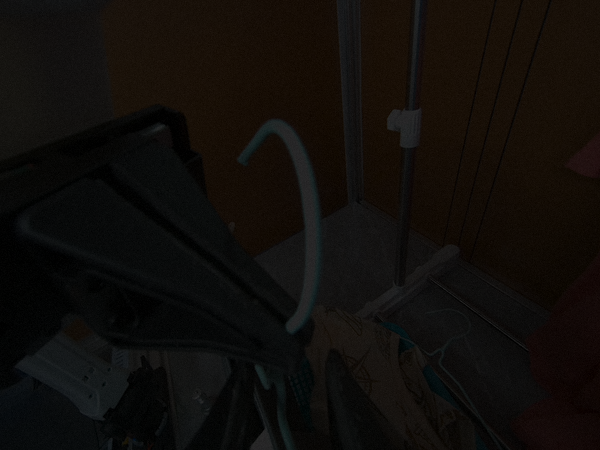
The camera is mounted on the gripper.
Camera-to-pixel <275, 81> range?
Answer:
I'd estimate 625 mm.
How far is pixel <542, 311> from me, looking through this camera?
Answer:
About 542 mm from the camera.
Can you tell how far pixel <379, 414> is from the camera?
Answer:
360 mm or so.
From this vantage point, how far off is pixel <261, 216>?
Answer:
About 784 mm from the camera.
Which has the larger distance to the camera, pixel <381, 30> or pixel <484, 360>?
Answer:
Pixel <381, 30>.
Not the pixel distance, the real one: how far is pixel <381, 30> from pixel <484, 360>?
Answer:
693 mm
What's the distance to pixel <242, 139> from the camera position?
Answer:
The depth is 647 mm.
